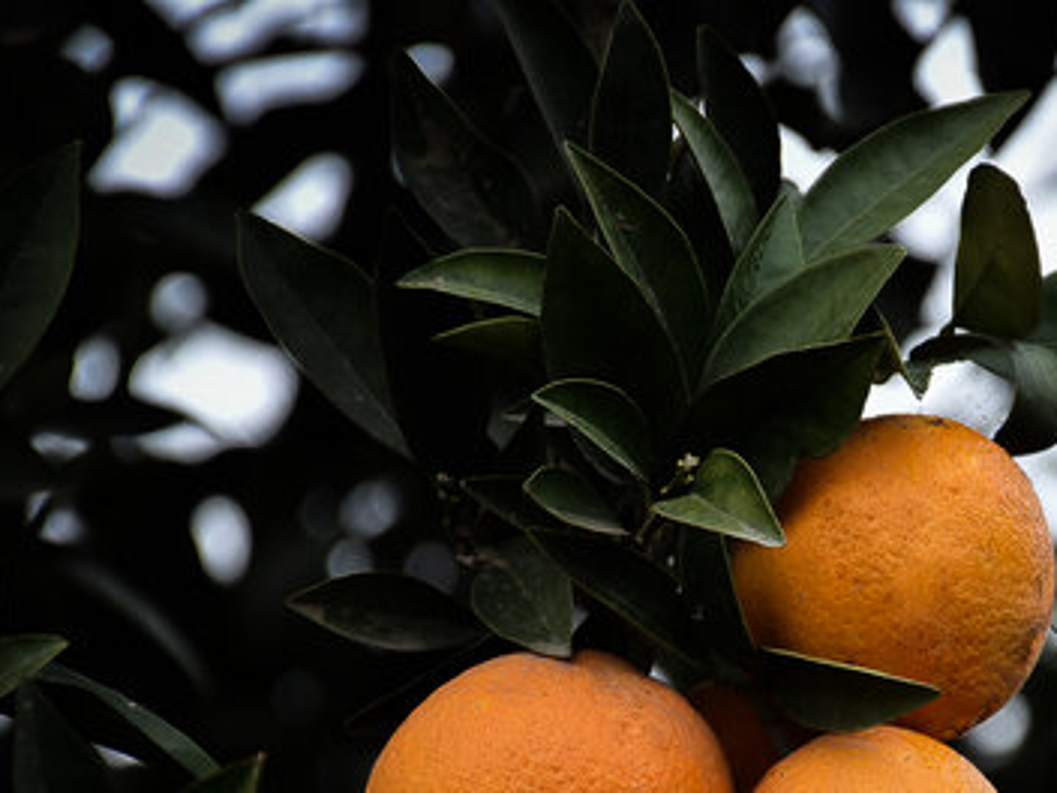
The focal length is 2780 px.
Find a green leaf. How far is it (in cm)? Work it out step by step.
Location: (322, 322)
Edge pixels: (250, 214), (409, 455)
Size in pixels = sqrt((409 - 250)**2 + (455 - 214)**2) = 289 px
True size ~ 6.5 cm
Distance = focal length * true size / size in pixels = 2780 * 6.5 / 289 = 62.5 cm
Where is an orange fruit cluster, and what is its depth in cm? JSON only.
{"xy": [725, 788], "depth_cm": 59.3}
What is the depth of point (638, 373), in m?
0.592
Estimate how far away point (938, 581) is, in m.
0.585
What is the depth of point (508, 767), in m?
0.563
